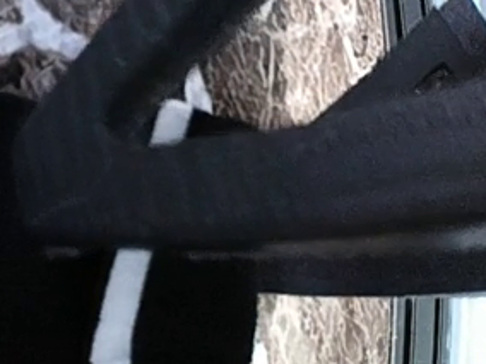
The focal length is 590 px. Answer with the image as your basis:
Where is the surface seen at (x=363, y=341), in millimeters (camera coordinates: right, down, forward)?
(38, 49, 175)

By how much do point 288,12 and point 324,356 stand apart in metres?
0.094

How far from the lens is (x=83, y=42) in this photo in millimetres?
101

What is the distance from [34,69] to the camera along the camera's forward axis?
92mm

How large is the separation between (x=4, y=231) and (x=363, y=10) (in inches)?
5.88

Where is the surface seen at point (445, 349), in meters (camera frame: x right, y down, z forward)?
(0.085, 0.070, 0.230)

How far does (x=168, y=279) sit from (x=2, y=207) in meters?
0.026

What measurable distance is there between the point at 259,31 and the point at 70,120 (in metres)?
0.078

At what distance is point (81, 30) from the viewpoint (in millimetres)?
100

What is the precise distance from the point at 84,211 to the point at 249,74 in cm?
7.3

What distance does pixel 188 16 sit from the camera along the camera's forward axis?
65 mm

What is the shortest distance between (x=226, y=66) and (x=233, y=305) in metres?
0.061

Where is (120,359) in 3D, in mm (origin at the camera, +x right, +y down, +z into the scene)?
(-16, 25, 79)

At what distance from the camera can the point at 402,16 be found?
0.717ft

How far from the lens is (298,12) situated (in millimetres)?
158

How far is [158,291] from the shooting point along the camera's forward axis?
0.269 ft

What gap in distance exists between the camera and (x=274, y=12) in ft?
0.489

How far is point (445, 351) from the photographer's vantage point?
0.754 ft
